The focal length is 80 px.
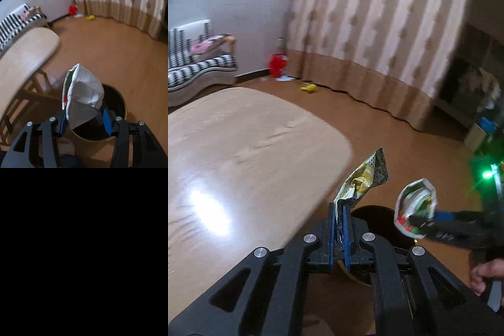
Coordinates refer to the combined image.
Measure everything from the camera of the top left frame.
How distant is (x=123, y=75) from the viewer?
23.90 inches

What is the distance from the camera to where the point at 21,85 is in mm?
157

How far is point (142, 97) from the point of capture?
19.72 inches

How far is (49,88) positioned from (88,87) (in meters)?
0.655

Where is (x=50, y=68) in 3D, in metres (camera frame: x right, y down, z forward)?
(-0.344, -0.157, 0.761)

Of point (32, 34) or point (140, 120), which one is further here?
point (140, 120)

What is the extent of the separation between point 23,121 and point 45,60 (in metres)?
0.787

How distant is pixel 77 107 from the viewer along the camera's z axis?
0.275ft

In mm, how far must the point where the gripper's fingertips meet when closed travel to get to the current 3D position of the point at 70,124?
48

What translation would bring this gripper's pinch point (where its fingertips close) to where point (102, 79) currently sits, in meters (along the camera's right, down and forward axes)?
(0.142, -0.074, 0.493)

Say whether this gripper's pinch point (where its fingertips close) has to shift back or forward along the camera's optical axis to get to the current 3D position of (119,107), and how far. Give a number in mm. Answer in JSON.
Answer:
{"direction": "forward", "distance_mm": 188}

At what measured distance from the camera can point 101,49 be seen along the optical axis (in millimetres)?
767

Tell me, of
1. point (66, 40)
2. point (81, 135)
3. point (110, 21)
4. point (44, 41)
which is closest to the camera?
point (44, 41)

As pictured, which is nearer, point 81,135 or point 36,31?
point 81,135

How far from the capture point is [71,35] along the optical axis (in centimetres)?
98.2

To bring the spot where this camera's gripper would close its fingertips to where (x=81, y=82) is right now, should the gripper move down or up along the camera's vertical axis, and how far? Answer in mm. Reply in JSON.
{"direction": "up", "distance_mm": 39}

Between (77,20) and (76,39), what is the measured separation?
2.733ft

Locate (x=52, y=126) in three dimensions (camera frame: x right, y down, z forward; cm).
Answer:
(-3.2, 4.2, 6.7)

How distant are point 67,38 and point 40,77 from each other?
64.3 cm

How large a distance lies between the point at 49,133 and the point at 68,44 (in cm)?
101.2

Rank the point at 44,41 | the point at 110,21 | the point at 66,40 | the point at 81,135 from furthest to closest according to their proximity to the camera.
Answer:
the point at 110,21 > the point at 66,40 > the point at 81,135 > the point at 44,41

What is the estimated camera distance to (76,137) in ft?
1.532

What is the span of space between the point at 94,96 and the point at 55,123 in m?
0.054

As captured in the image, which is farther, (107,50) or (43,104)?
(107,50)

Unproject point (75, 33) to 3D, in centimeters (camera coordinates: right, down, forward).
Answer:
(-13.3, -73.0, 98.8)

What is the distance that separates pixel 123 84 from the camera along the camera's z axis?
57.3cm

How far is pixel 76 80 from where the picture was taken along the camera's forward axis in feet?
0.273
